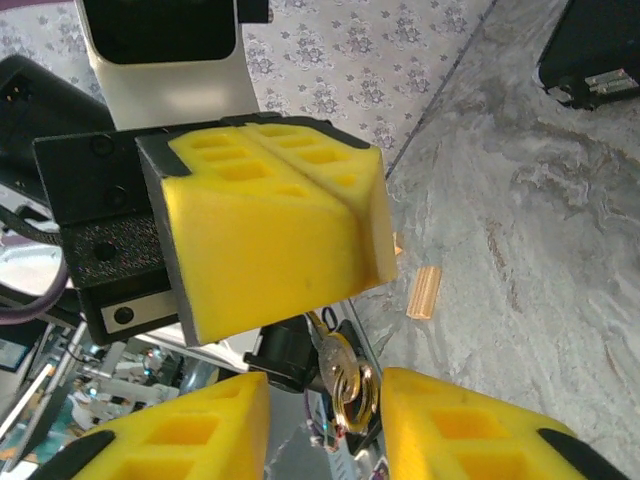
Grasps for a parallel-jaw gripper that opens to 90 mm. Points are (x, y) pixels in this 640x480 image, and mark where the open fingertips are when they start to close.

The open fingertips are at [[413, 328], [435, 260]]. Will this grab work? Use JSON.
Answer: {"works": true}

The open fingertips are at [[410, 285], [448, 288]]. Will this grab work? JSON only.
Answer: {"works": true}

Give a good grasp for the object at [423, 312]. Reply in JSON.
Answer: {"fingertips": [[418, 329], [432, 259]]}

